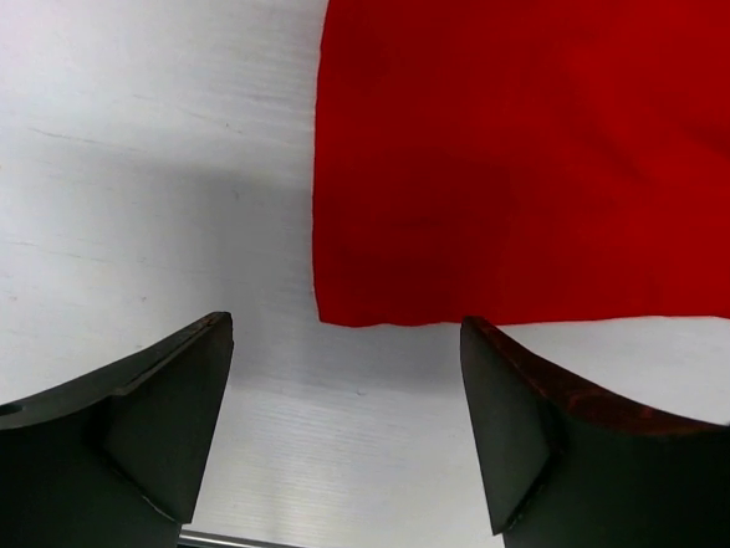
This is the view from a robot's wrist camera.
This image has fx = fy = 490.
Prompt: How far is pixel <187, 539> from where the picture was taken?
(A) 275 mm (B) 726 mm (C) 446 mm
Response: A

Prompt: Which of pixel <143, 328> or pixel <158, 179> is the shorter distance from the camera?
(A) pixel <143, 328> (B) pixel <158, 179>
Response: B

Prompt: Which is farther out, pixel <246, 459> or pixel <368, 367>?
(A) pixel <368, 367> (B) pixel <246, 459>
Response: B

